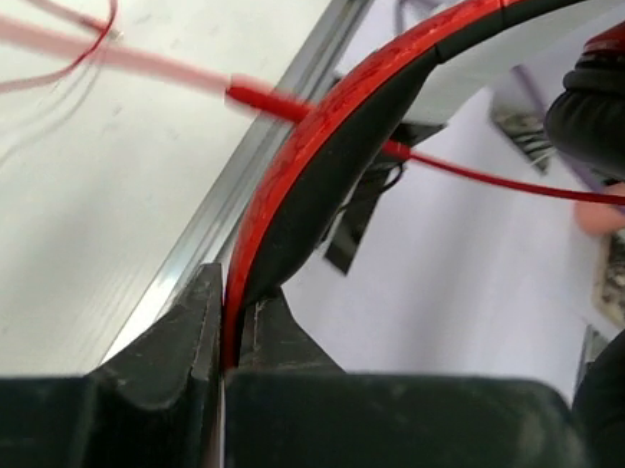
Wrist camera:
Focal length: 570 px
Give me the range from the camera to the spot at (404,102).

0.116 metres

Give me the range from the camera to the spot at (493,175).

0.759 metres

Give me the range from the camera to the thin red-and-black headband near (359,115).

0.112 metres

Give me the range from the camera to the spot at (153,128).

0.485 metres

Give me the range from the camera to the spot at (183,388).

0.072 metres

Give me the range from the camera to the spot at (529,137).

0.843 metres

